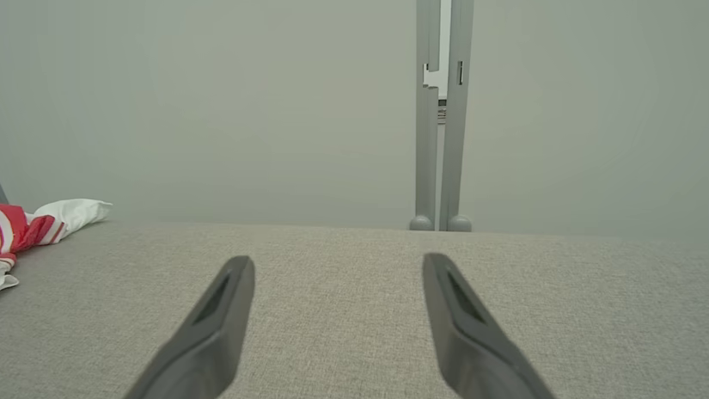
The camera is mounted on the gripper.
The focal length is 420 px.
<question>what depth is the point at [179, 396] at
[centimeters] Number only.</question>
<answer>6.6</answer>
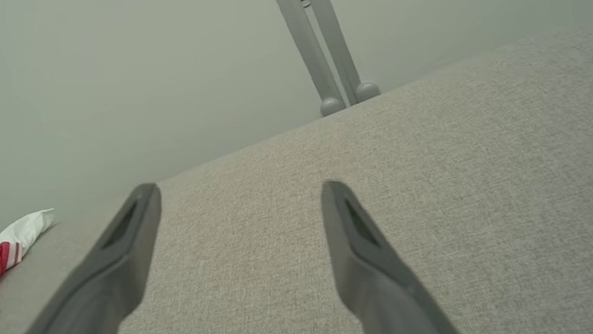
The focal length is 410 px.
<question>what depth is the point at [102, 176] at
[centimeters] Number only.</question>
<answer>85.9</answer>
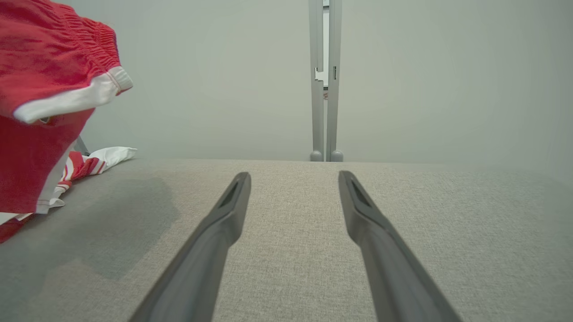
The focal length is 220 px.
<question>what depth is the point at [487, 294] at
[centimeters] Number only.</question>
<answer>18.3</answer>
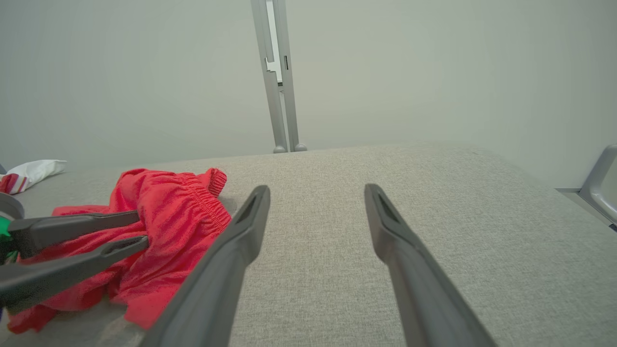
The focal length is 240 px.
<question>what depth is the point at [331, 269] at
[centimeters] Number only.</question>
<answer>21.7</answer>
